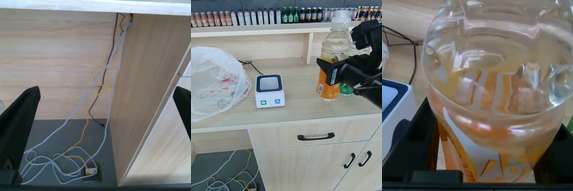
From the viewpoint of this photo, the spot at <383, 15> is 58.0 cm away.
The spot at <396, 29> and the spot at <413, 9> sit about 10.7 cm from each other.
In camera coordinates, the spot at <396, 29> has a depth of 59.3 cm.
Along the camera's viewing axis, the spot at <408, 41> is 56.3 cm out.
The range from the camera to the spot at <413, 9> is 53.8 cm.
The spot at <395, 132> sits 25.1 cm from the camera.
